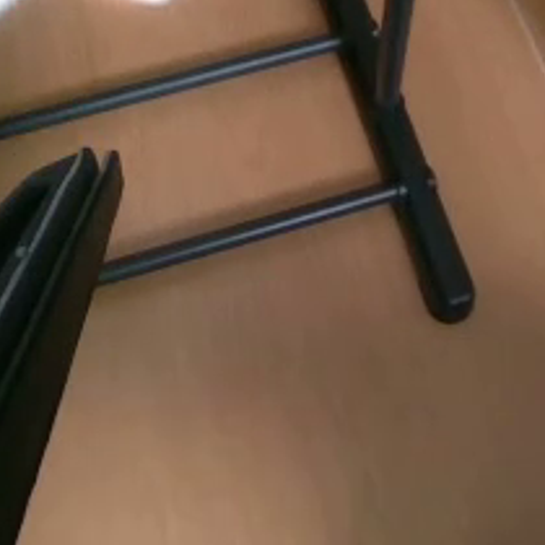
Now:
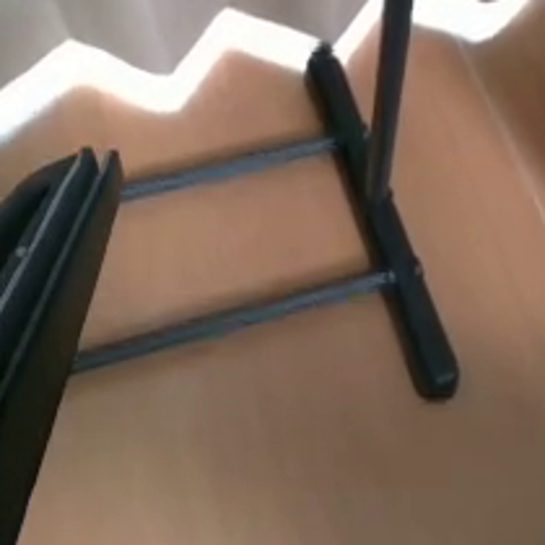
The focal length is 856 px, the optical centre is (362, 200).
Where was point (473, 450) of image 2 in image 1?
[489, 375]
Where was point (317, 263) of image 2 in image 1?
[323, 175]
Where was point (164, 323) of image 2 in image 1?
[160, 241]
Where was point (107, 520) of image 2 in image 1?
[106, 449]
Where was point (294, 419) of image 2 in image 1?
[300, 343]
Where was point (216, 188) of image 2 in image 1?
[212, 92]
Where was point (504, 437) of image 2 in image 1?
[522, 361]
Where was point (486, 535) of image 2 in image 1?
[502, 464]
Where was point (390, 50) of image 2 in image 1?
out of view
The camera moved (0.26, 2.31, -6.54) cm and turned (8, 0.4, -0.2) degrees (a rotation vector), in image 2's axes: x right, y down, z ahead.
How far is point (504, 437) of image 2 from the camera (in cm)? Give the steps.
In image 1: (522, 361)
Lens distortion: small
Corrected for the turn = (522, 361) rotated by (-8, -0.4, 0.2) degrees = (521, 489)
Disparity in y = 489 − 437 = 52 px
Pixels from centre = 489 − 200 = 289 px
Depth = (focal length × move down − pixels from centre × move ahead) / disparity = (856 × 2.31 − 289 × (-6.54)) / 52 = (1977.36 − (-1890.06)) / 52 = 3867.42 / 52 = 74.4 cm
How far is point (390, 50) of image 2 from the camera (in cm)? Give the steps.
In image 1: out of view, so can't triangulate
Depth ≈ 63.5 cm
